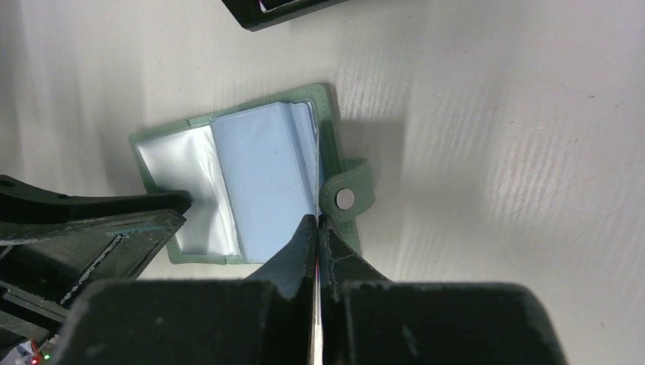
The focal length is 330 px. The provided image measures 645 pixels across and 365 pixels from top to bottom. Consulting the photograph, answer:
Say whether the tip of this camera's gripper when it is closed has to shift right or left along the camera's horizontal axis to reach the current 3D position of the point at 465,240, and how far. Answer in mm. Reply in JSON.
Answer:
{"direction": "right", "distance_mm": 74}

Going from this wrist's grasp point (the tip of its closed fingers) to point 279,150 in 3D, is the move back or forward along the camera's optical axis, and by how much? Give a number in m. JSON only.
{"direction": "forward", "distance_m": 0.038}

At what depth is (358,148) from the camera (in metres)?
0.176

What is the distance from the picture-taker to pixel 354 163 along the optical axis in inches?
7.01

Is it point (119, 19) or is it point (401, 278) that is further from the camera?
point (119, 19)

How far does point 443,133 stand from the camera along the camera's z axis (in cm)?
15.7

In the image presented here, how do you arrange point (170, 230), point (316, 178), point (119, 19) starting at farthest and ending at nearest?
1. point (119, 19)
2. point (170, 230)
3. point (316, 178)

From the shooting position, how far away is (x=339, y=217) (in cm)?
15.6

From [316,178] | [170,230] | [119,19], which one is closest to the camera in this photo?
[316,178]

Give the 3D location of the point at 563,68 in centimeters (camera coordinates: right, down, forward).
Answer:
(9.8, -4.7, 13.1)

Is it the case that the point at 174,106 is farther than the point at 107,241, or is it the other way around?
the point at 174,106

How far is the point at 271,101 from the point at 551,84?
0.451 ft

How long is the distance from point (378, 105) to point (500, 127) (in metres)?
0.057

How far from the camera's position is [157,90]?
230 mm

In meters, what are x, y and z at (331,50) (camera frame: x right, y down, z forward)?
(0.005, -0.069, 0.171)

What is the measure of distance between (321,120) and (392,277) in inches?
3.78

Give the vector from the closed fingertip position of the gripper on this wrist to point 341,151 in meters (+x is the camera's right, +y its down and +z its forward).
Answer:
(0.013, -0.034, 0.031)

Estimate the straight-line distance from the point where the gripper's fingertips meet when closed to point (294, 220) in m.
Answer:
0.045

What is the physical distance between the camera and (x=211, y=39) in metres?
0.201

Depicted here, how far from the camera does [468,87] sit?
0.484 feet

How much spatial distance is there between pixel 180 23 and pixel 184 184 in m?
0.107

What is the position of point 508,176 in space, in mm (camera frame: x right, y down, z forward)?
(85, -3, 149)

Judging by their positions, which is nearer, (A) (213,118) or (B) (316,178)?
(B) (316,178)

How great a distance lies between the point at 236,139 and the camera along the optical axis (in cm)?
20.1

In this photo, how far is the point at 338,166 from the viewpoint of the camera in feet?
0.584

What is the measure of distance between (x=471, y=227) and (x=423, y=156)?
42 mm

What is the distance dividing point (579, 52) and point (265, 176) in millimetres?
157
